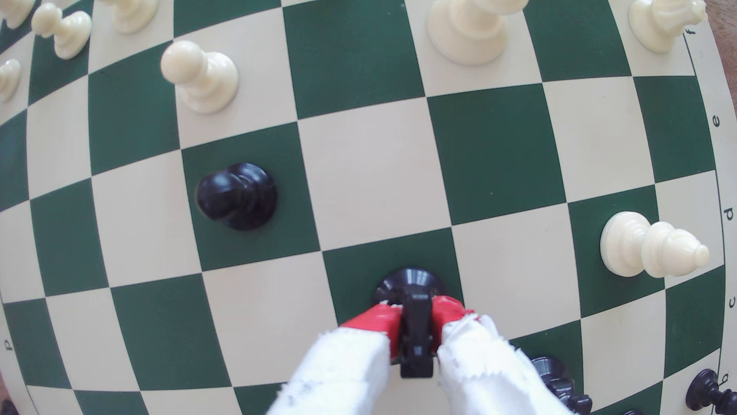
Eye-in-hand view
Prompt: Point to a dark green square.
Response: x=350, y=279

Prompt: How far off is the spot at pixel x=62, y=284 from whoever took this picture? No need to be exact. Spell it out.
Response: One hundred twenty-seven millimetres.

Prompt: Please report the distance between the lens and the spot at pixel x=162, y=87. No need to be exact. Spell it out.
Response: One hundred twenty-seven millimetres.

